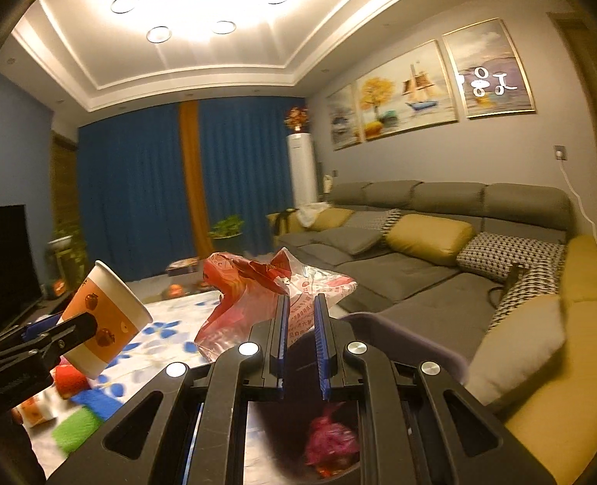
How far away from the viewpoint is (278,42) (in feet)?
6.85

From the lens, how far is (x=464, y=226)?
4.189 feet

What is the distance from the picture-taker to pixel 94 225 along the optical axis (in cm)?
253.0

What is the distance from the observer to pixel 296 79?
2854 mm

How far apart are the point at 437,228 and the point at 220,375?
1656 millimetres

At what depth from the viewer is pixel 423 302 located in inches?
37.64

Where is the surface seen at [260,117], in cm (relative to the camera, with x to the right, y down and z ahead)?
(-58.4, -191.4, 329.1)

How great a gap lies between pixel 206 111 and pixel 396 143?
2.65 metres

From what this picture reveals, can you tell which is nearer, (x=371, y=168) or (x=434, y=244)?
(x=434, y=244)

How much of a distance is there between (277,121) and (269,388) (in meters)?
3.87

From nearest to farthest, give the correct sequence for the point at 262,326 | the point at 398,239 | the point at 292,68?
1. the point at 262,326
2. the point at 398,239
3. the point at 292,68

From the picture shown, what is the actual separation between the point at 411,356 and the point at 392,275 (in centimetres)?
109.3

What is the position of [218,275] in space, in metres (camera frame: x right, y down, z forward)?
(-0.048, 0.020, 0.139)

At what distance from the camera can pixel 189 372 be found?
6.4cm

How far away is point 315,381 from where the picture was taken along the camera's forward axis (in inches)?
14.06

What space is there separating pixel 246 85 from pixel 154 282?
296.7cm

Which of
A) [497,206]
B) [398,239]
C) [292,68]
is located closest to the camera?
[497,206]

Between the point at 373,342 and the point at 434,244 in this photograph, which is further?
the point at 434,244

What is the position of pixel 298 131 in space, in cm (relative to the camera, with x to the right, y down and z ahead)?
(0.3, -165.9, 332.0)

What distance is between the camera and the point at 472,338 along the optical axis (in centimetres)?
61.9

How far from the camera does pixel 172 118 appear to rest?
2.77 metres

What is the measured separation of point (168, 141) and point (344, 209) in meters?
2.60

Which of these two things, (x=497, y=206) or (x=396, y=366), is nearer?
(x=396, y=366)
